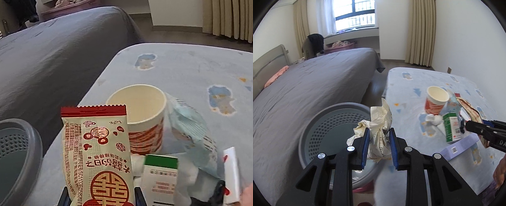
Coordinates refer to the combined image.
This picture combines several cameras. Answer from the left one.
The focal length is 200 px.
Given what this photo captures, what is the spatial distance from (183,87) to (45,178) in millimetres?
296

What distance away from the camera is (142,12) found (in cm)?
234.2

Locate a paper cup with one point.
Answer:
[140,120]

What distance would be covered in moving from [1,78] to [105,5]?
7.247 feet

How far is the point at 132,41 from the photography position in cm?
113.9

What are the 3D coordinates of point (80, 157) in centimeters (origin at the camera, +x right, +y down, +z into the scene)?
(-2.7, 3.1, 10.8)

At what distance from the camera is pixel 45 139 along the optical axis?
0.588 meters

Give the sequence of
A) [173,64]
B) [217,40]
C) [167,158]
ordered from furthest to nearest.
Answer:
1. [217,40]
2. [173,64]
3. [167,158]

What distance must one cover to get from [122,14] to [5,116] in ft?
2.777

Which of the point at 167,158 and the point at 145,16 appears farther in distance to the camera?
the point at 145,16

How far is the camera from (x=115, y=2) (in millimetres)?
2370

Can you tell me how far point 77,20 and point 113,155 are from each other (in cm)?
94.7

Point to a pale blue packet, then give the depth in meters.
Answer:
[192, 136], 0.173 meters

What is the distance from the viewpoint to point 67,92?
0.681 metres

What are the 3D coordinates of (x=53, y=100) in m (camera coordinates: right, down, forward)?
(-0.242, -0.014, 0.623)

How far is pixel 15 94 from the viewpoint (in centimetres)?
50.2

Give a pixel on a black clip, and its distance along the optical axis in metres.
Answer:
(208, 203), 0.183 metres

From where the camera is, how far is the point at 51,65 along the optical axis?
617 mm

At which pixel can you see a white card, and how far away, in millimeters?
[232, 174], 186 millimeters

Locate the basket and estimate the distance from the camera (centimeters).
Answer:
(2, 174), 40.6 centimeters

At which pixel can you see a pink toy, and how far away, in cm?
(247,203), 15.5 cm

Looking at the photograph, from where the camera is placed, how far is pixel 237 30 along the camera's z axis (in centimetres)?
145.6

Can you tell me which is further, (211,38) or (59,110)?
(211,38)
